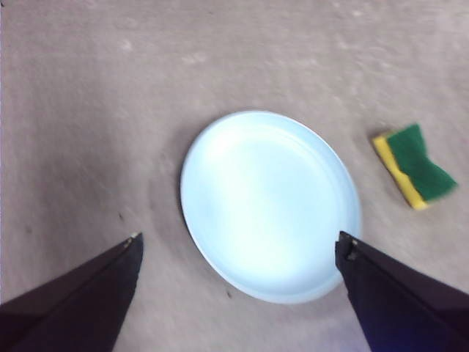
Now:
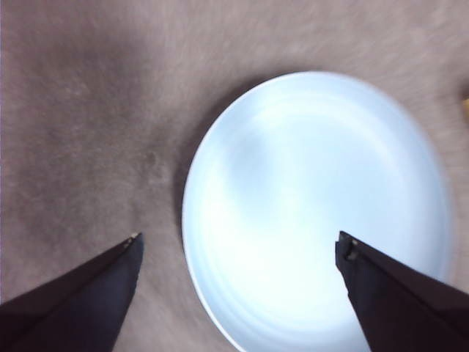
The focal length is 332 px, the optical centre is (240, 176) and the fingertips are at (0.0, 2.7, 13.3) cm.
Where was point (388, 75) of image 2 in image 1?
[319, 122]
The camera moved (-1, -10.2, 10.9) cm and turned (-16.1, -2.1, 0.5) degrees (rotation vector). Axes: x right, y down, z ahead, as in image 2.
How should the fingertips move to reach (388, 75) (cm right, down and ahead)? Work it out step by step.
Same point in image 1: (319, 122)
Lens distortion: small
With the camera's turn undone = (319, 122) rotated by (16.1, 2.1, -0.5) degrees = (339, 17)
Disparity in y = 17 - 75 = -58 px
Pixels from centre = 17 - 176 = -159 px
Depth = (focal length * move down - pixels from centre * move ahead) / disparity = (332 * (-10.2) - (-159) * 10.9) / (-58) = (-3386.4 - (-1733.1)) / (-58) = -1653.3 / (-58) = 28.5 cm
Right of the camera = (x - centre x) * depth / focal length = (388 - 240) * 28.5 / 332 = 12.7 cm
Down from the camera = (y - centre y) * depth / focal length = (75 - 176) * 28.5 / 332 = -8.7 cm
Offset = (right, down, depth) - fingertips = (12.7, -8.7, 28.5) - (0.0, 2.7, 13.3) = (12.7, -11.4, 15.2) cm
Would the fingertips close on that exact spot? no
